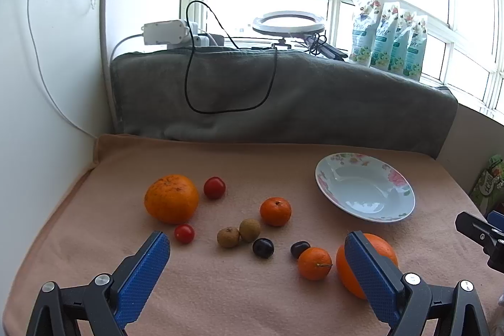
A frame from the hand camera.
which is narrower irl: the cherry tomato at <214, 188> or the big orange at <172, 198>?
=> the cherry tomato
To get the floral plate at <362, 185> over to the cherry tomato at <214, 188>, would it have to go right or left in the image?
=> left
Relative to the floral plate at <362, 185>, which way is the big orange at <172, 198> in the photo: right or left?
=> left
